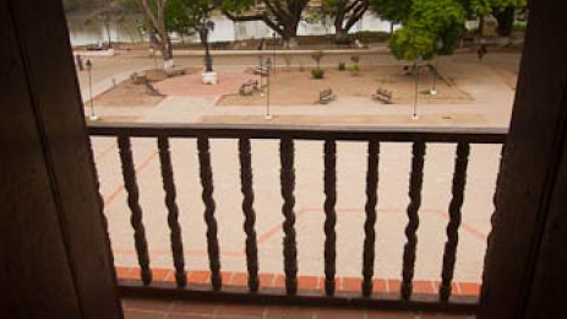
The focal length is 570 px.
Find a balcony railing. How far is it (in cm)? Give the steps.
Pixel: (288, 212)
Edges: (130, 205), (494, 209)
Span in the image = √((494 - 130)² + (209 - 205)²) = 364 px
Real span ≈ 165.0 cm
Distance = focal length · real span / span in the image = 570 · 165.0 / 364 = 258.4 cm
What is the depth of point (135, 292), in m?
2.693
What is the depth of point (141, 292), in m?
2.692
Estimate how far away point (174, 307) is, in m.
2.654
